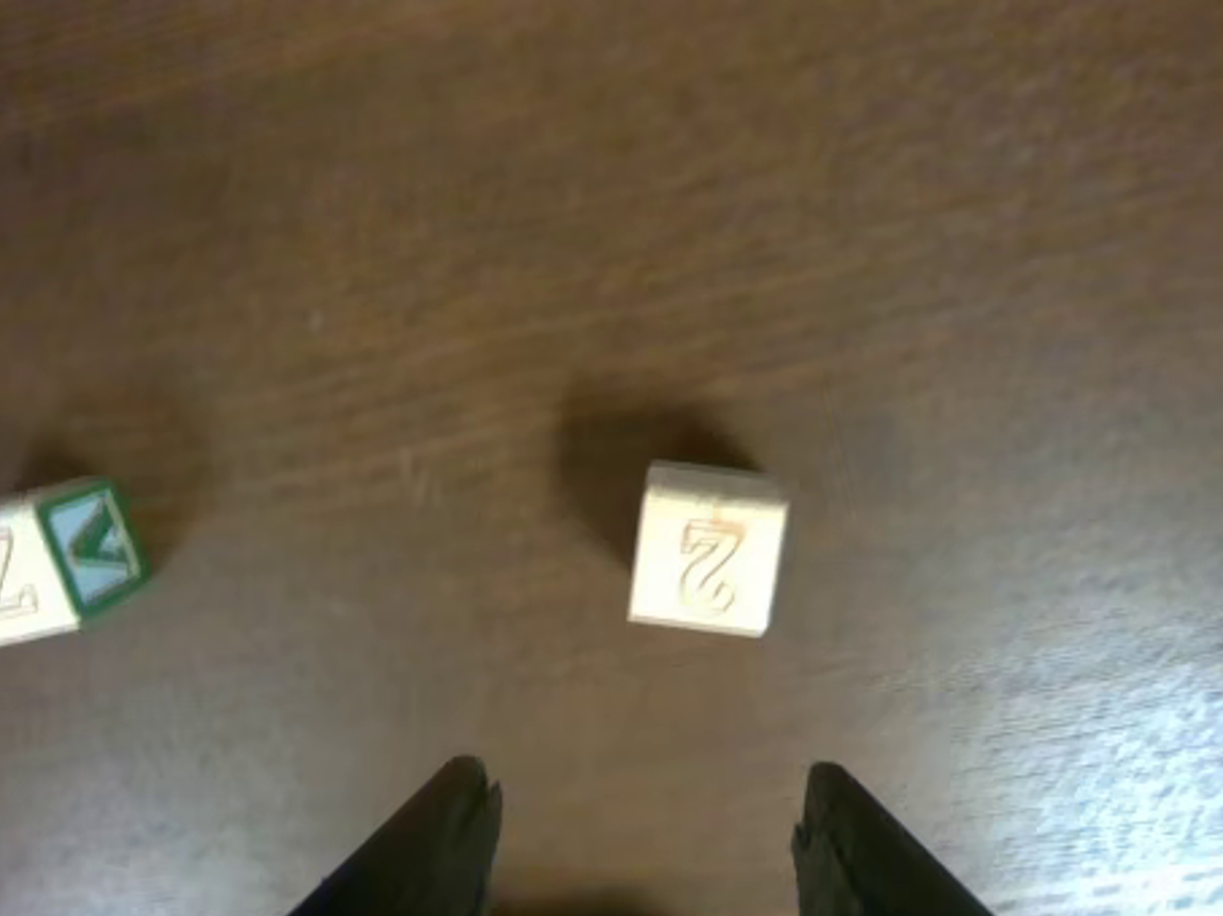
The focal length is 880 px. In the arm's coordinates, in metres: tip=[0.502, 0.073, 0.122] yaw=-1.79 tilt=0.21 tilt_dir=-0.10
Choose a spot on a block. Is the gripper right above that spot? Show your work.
Block: pixel (711, 530)
Going straight down, the gripper lands at: (654, 551)
Error right in the image ≈ 0.012 m
Error up in the image ≈ 0.005 m
Image right, in the arm's axes = (cos(yaw), sin(yaw)) = (cos(-1.79), sin(-1.79)) = (-0.217, -0.976)
Image up, in the arm's axes = (-sin(yaw), cos(yaw)) = (0.976, -0.217)
Move = error right · image right + error up · image up = 0.012 · (-0.217, -0.976) + 0.005 · (0.976, -0.217) = (0.002, -0.013) m
Target = tip + move = (0.502, 0.073) + (0.002, -0.013) = (0.504, 0.060) m
Length of the move = √(0.002² + (-0.013)²) = 0.013 m
Lined up (within 0.02 m)? 0.013 < 0.02, so yes
